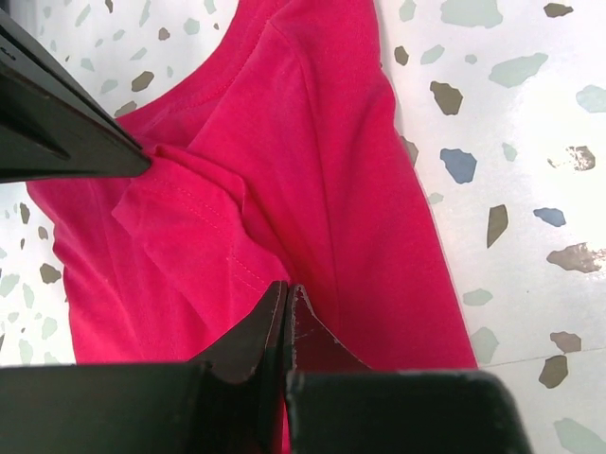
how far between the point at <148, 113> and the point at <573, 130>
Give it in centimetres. 23.0
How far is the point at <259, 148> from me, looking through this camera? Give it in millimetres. 188
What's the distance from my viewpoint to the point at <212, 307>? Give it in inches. 7.3
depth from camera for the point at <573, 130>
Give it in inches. 5.8
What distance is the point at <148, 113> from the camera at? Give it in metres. 0.235
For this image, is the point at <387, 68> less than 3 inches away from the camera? no
